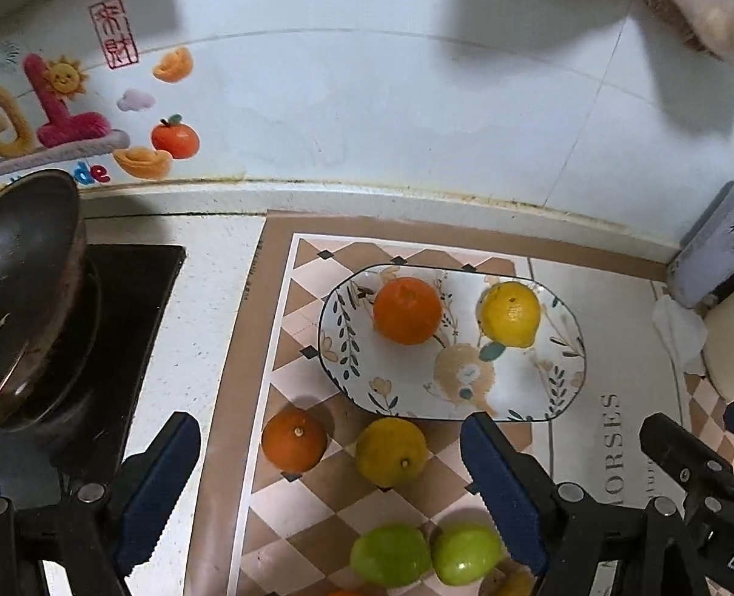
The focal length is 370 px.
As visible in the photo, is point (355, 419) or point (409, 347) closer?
point (355, 419)

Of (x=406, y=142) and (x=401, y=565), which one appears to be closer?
(x=401, y=565)

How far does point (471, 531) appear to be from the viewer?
9.69 inches

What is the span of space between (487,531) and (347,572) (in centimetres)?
12.3

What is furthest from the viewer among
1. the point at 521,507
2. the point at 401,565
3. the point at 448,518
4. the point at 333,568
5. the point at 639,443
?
the point at 639,443

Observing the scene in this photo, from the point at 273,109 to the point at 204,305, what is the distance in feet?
0.733

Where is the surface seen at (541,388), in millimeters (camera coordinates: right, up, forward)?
(180, -90, 345)

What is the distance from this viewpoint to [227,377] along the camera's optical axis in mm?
342

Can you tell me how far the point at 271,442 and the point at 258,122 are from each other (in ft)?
1.022

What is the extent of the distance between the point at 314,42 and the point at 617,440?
0.502 meters

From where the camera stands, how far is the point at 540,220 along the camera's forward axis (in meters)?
0.431

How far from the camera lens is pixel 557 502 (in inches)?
2.69

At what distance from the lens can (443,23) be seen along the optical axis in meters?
0.249

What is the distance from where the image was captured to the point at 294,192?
42.3 cm

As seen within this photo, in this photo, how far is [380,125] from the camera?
35.3cm

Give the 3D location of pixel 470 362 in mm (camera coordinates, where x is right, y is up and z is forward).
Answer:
(104, -63, 358)

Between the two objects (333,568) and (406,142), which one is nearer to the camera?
(333,568)

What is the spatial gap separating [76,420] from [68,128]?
35.6cm

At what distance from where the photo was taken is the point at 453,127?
347mm

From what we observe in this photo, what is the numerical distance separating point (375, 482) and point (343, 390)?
8.5cm

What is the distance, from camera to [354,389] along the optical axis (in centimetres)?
32.3

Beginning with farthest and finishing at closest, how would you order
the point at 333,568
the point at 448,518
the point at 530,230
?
the point at 530,230 → the point at 448,518 → the point at 333,568

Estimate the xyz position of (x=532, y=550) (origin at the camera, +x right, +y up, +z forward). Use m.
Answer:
(0.038, -0.054, 0.062)
